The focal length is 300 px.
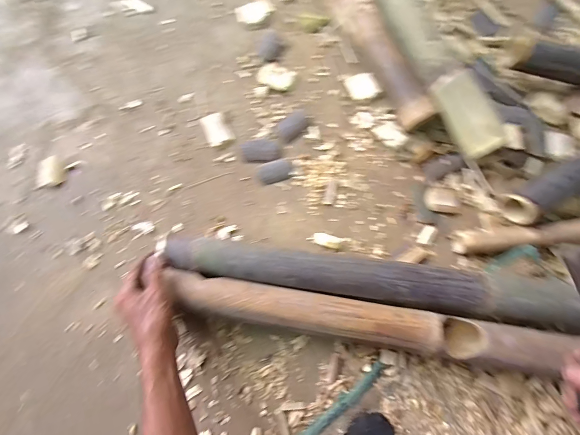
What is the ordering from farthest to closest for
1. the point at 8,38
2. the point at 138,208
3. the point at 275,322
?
1. the point at 8,38
2. the point at 138,208
3. the point at 275,322

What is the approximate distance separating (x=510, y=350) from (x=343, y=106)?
0.472 meters

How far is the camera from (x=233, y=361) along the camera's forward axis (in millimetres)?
487

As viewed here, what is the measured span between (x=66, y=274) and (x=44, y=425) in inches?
9.28

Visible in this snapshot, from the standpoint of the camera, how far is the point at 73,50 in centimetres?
58.8

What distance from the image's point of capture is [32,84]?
0.558 m

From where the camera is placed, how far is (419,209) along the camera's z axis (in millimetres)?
546

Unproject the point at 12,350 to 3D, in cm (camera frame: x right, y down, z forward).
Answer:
(-46.5, 22.3, 48.3)

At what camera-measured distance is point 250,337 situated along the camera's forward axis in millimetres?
494

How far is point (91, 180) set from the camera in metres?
0.540

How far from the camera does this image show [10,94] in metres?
0.544

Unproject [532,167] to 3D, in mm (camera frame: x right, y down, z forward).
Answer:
(429, -87, 555)

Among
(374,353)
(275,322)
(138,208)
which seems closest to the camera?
(275,322)

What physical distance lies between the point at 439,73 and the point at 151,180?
530 mm

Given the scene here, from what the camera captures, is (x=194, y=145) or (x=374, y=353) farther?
(x=194, y=145)

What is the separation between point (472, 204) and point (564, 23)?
0.425m

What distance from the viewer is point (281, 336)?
0.495 metres

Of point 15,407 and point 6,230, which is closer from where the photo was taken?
point 15,407

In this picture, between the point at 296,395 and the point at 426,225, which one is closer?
the point at 296,395

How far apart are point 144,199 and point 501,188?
0.638m

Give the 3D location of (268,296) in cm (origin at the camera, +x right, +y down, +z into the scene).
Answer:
(-3.3, 11.8, 44.7)

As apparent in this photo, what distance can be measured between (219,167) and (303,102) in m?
0.205

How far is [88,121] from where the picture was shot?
566mm
